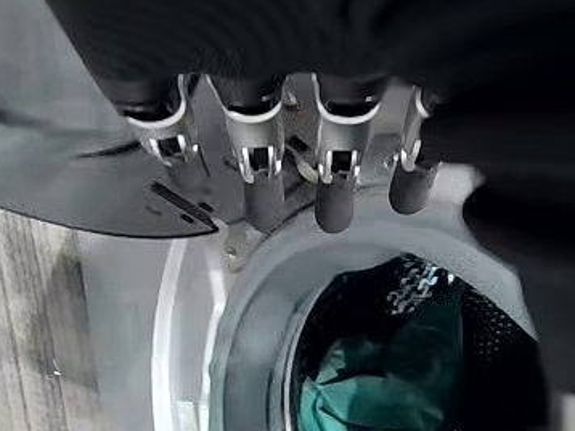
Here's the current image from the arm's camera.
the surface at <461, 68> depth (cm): 6.4
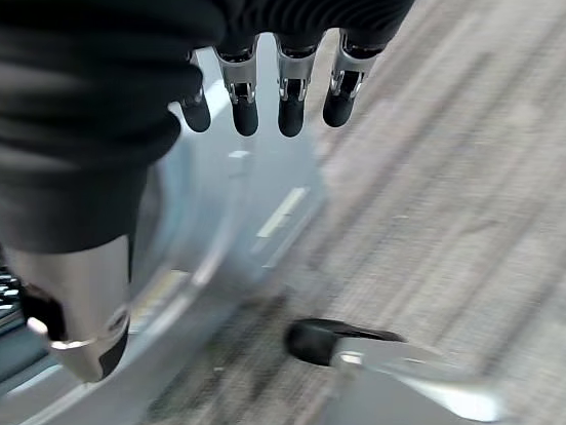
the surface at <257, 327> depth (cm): 53.6
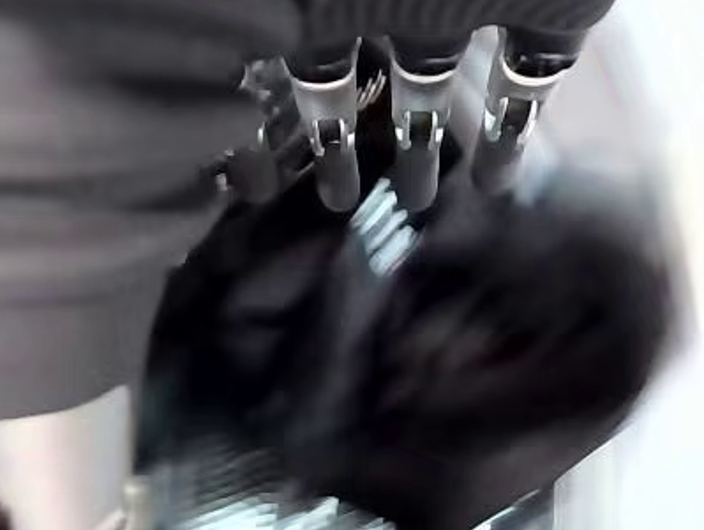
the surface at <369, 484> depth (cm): 11.6
